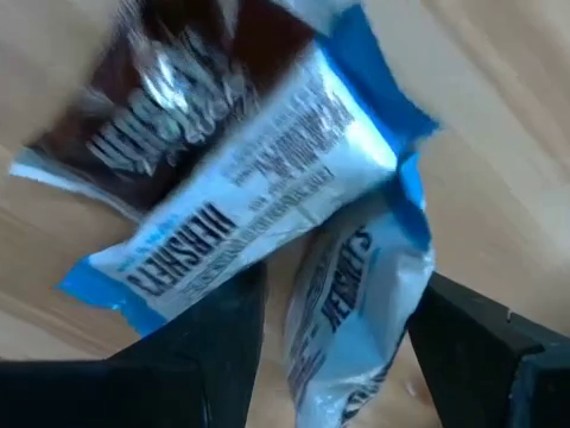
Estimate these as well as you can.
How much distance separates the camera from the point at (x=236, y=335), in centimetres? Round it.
About 8cm
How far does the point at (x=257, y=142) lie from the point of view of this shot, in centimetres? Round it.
About 8cm
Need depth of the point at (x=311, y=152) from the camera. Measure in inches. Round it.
About 3in
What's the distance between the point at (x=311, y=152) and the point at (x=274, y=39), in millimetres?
About 24mm
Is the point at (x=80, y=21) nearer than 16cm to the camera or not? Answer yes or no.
Yes
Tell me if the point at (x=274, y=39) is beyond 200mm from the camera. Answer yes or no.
No
